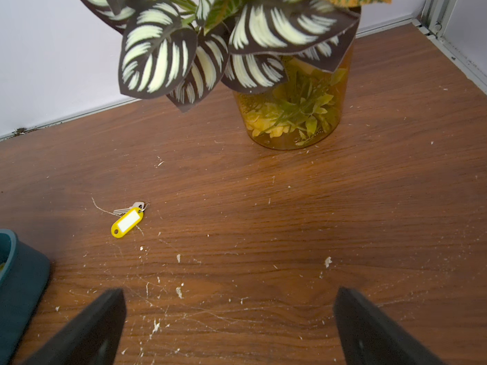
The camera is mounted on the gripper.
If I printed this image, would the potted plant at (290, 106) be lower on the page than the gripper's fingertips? No.
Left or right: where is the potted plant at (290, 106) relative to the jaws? Right.
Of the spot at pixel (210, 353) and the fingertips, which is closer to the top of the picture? The fingertips.
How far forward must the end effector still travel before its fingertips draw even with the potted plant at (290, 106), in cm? 21.2 cm.
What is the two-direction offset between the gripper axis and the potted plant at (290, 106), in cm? Right 7.4 cm, up 3.1 cm.
